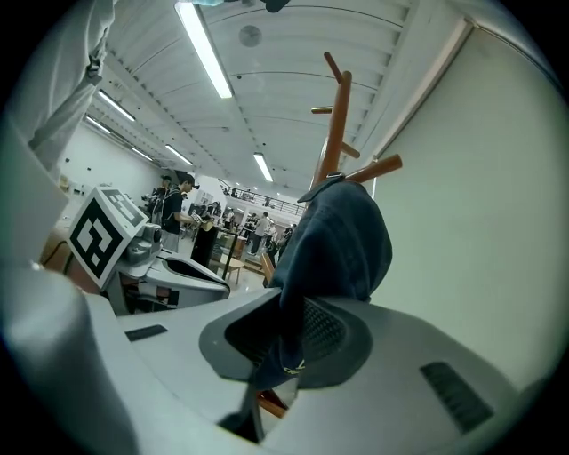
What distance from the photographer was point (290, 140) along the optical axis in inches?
87.63

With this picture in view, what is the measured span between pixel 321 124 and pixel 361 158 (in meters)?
0.76

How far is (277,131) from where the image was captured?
2.08m

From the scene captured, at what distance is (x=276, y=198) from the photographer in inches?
143.17

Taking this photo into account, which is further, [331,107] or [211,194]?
[211,194]

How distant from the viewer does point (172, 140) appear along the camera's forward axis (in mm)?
2920

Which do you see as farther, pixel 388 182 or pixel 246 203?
pixel 246 203

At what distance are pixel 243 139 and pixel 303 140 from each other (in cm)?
131.0

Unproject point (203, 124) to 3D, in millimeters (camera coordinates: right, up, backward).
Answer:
(-1808, 2105, -2219)

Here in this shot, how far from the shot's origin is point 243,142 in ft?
8.53

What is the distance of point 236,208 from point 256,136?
210.3 centimetres

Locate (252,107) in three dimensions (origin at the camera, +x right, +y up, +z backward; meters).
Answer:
(-0.525, 1.763, -1.635)

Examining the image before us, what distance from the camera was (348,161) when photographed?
203.4 centimetres

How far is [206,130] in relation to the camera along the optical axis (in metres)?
2.38

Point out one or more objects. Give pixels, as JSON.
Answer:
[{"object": "navy cloth", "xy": [342, 245]}]

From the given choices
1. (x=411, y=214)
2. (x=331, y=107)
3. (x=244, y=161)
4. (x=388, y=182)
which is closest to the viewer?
(x=331, y=107)

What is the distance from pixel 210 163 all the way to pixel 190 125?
1.45 m

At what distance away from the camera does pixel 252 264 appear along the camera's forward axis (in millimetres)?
3730
